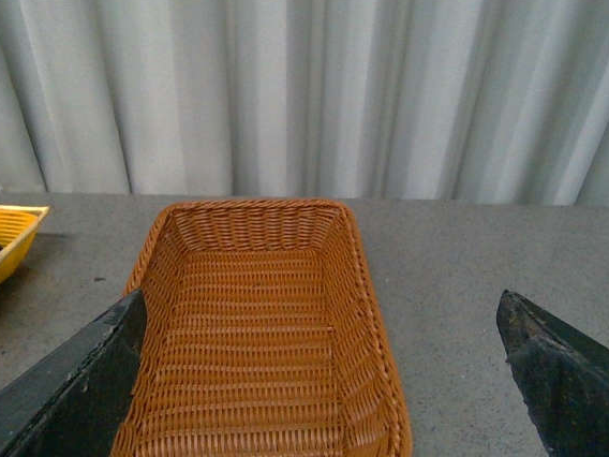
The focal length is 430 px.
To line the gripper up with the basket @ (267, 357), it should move 19 mm left and 262 mm down.
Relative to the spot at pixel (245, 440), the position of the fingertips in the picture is higher.
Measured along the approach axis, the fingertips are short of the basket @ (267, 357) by 205 mm.
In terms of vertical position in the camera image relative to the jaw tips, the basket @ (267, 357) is further down.
